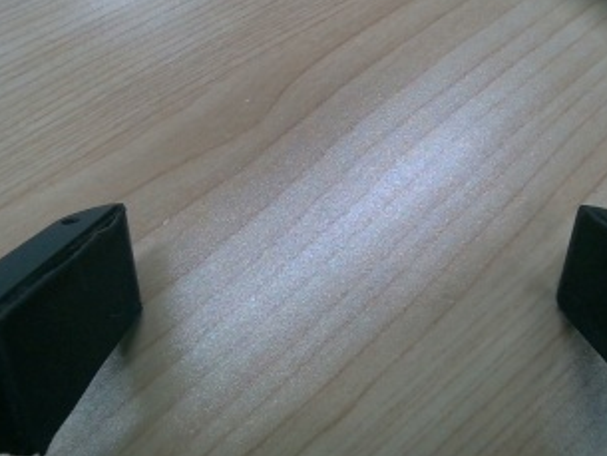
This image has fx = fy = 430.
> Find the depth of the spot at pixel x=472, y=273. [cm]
Somewhere near 9.8 cm.
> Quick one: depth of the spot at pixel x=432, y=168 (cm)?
10.9 cm, roughly.
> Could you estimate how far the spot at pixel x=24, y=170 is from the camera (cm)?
Depth: 11.2 cm.
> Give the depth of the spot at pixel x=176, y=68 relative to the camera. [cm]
Depth: 12.3 cm.
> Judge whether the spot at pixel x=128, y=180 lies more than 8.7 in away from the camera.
No
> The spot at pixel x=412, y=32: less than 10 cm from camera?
No
